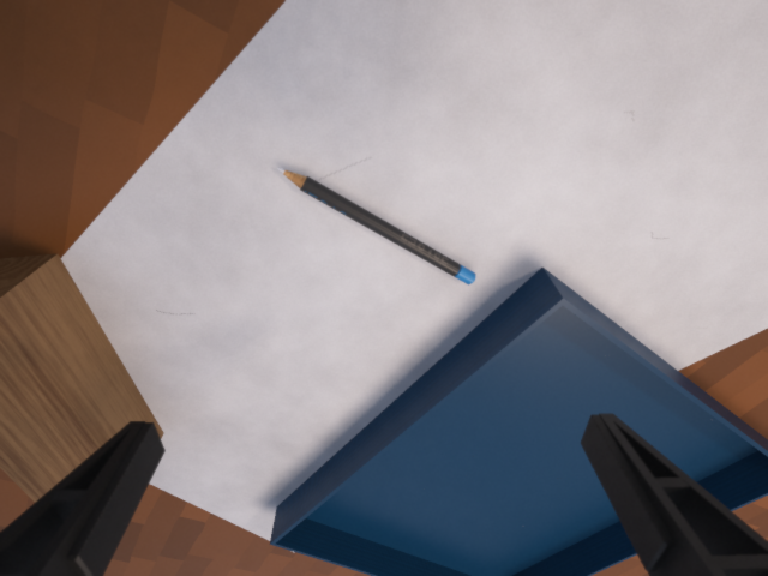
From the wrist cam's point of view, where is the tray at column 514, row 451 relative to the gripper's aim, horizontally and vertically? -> 10.3 centimetres right; 18.0 centimetres down
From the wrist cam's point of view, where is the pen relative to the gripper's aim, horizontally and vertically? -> 0.3 centimetres right; 0.8 centimetres up
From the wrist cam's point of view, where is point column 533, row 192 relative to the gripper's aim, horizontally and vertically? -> 7.8 centimetres right; 2.2 centimetres up
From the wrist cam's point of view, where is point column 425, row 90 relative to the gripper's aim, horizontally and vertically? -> 2.3 centimetres right; 6.7 centimetres up
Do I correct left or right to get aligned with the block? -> Left
